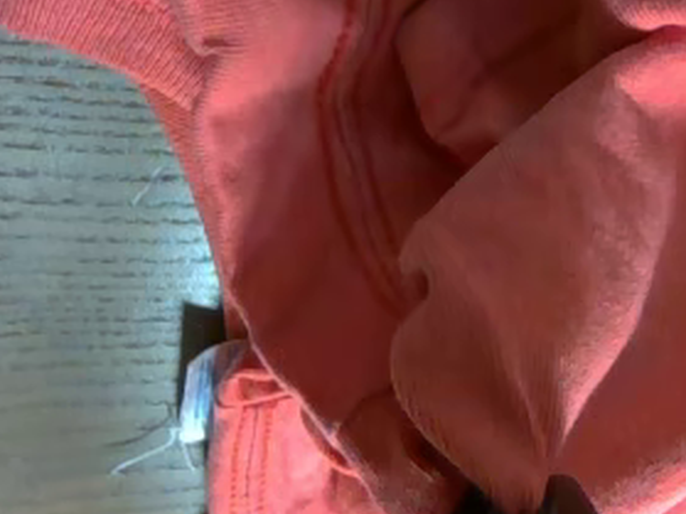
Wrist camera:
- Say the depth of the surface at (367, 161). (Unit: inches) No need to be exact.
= 6
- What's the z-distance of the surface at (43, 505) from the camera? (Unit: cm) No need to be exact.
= 21
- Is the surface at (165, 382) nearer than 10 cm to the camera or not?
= no
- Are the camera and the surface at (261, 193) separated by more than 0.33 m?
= no
